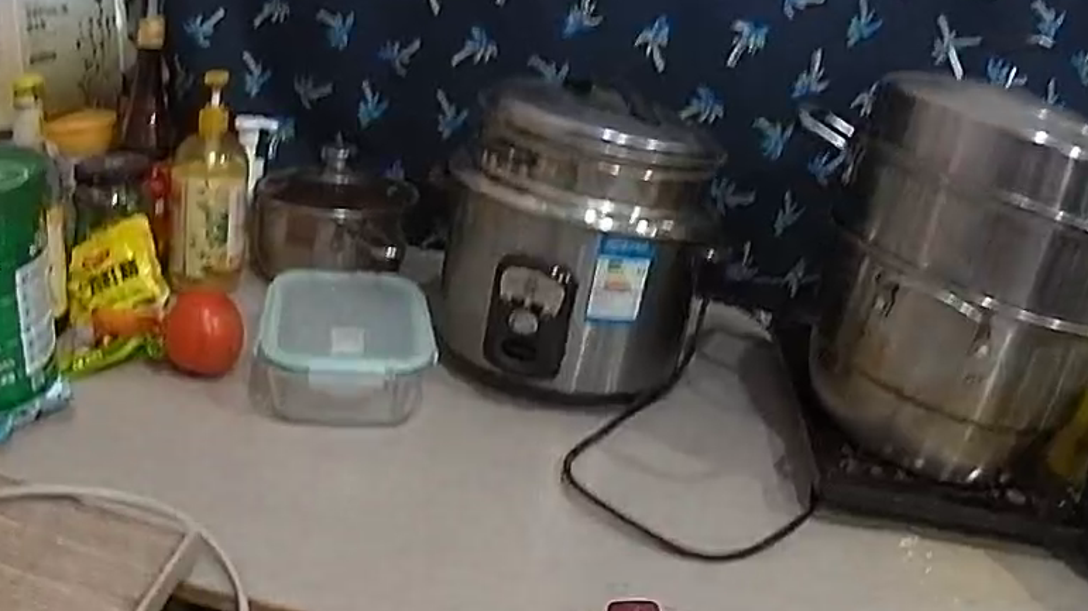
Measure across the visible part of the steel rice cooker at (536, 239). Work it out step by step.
Physical span ≈ 22.8 cm
Edges: (448, 221), (698, 273)
Span in the image = √((698 - 448)² + (273 - 221)²) = 255 px
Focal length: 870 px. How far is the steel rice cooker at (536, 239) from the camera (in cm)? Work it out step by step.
Depth = focal length × physical span / span in the image = 870 × 22.8 / 255 = 77.8 cm
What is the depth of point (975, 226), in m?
0.619
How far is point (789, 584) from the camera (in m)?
0.633
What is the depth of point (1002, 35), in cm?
87.3
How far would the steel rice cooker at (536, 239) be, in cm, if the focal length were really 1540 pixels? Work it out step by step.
Depth = focal length × physical span / span in the image = 1540 × 22.8 / 255 = 137.7 cm
